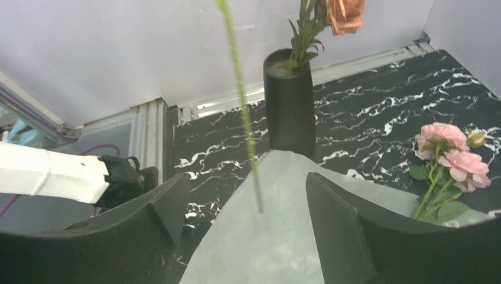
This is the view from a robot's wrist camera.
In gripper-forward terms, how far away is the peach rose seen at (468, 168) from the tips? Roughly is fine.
14 cm

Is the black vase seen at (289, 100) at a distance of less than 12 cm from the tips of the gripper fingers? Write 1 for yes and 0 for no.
0

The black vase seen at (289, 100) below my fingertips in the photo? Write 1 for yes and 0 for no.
0

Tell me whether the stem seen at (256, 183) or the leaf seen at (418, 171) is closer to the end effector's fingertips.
the stem

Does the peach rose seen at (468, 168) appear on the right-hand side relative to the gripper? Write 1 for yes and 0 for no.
1

